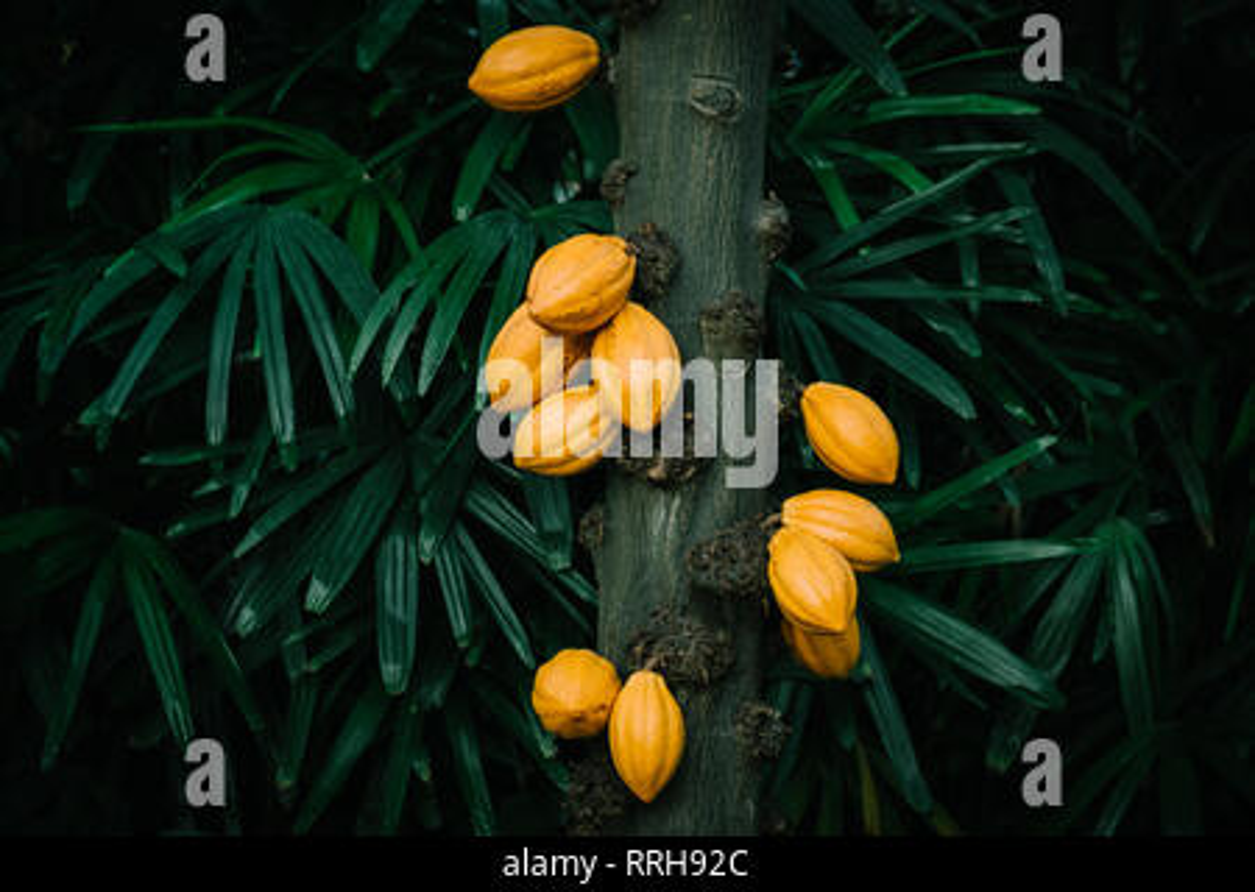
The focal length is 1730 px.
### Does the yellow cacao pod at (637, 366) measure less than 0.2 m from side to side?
yes

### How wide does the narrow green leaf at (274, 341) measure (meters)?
0.03

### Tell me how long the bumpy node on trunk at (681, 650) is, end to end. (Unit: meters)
0.11

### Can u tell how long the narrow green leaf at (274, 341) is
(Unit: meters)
0.30

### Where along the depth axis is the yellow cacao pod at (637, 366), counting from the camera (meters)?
1.82

